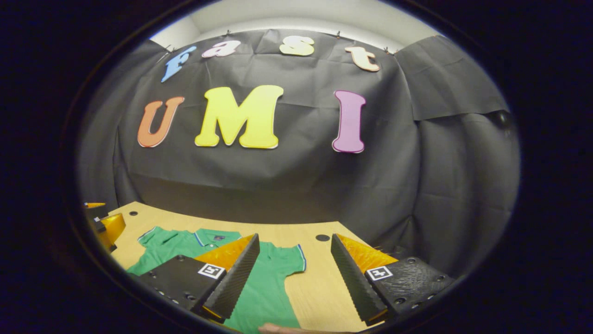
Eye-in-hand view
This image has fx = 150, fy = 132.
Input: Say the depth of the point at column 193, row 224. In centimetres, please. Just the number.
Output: 44.4
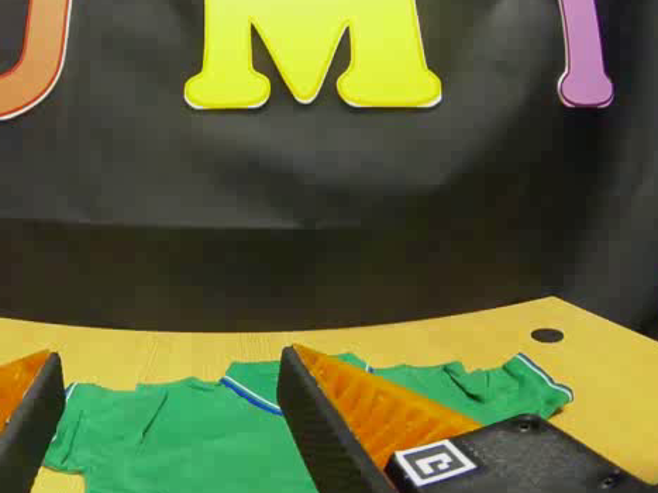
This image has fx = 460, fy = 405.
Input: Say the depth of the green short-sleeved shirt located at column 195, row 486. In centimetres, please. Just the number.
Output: 29.9
